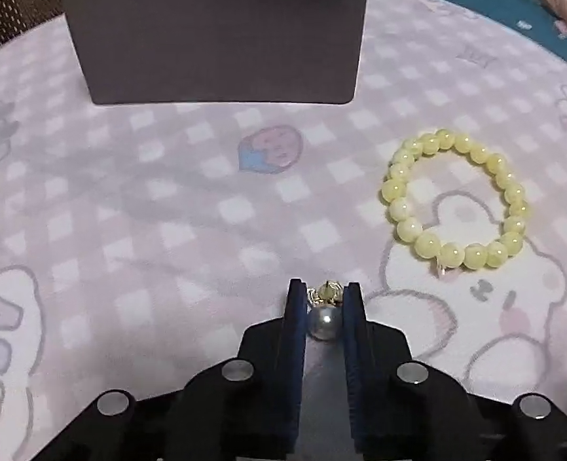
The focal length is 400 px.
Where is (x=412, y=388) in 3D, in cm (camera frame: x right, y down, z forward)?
(2.5, 3.3, 7.4)

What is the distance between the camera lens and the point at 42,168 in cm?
17.0

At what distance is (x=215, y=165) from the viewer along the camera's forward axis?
0.553 ft

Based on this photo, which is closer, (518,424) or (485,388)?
(518,424)

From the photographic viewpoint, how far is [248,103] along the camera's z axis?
0.630ft

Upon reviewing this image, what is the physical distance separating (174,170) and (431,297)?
116 mm

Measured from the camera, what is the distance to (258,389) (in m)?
0.081

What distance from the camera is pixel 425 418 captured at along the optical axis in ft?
0.220

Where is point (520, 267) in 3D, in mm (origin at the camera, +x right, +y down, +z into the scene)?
(91, 16, 137)

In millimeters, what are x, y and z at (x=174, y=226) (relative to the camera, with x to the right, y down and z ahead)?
(-42, -1, 152)

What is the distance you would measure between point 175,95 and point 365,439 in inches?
6.97

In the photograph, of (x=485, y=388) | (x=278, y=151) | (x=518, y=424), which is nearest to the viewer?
(x=518, y=424)

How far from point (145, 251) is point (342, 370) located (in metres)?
0.083

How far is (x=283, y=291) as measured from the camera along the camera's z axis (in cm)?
13.6

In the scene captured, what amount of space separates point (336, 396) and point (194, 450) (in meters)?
0.064

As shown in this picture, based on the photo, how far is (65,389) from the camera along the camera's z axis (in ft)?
0.376

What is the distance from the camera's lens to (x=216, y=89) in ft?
0.611

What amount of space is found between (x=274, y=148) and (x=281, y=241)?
0.048 metres

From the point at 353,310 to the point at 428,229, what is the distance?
0.059 metres

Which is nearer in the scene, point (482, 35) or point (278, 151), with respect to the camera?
point (278, 151)

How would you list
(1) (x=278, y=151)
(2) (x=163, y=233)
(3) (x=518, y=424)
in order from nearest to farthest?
(3) (x=518, y=424)
(2) (x=163, y=233)
(1) (x=278, y=151)

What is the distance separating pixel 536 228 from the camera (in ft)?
0.480

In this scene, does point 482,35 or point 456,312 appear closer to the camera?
point 456,312
